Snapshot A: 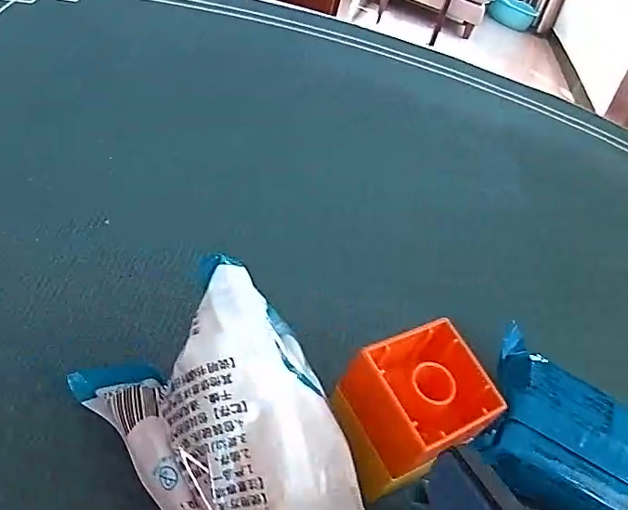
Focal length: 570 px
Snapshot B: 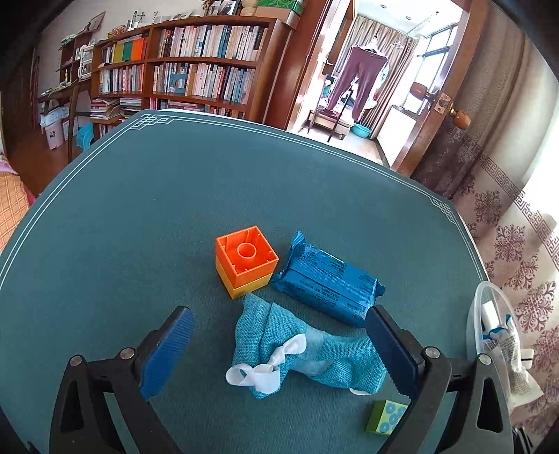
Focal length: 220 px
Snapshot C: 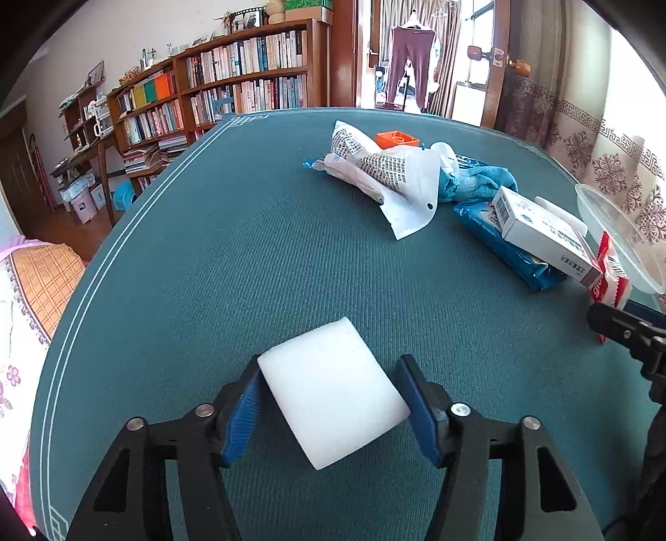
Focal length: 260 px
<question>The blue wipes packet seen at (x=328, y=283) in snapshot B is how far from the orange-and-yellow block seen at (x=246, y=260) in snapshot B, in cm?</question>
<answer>About 6.8 cm, straight-line.</answer>
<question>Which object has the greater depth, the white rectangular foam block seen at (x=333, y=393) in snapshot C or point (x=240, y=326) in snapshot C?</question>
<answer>Point (x=240, y=326) in snapshot C is more distant.</answer>
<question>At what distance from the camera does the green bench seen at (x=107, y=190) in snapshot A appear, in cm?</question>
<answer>About 21.7 cm from the camera.</answer>
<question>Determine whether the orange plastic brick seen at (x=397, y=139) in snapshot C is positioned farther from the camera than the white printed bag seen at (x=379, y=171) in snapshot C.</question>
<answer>yes</answer>
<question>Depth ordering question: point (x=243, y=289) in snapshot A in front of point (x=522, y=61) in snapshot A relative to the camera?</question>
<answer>yes</answer>
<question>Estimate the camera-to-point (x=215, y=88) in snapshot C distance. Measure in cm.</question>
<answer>I'd say 94.9 cm.</answer>
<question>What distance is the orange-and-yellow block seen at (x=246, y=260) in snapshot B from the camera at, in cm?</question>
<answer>Its depth is about 13.8 cm.</answer>
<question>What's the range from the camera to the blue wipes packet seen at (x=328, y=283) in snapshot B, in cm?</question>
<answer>16.4 cm or so.</answer>
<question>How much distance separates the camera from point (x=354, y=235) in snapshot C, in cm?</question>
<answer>Maybe 18.3 cm.</answer>
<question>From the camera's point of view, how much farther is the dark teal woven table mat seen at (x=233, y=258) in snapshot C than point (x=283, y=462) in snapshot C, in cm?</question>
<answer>Just about 7.4 cm.</answer>
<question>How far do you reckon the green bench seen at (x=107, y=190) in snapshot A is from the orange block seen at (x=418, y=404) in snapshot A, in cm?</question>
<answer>Looks like 14.7 cm.</answer>
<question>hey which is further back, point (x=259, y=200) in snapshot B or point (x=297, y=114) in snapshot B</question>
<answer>Point (x=297, y=114) in snapshot B, I'd say.</answer>
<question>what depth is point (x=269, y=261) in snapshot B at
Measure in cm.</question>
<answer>About 13.8 cm.</answer>
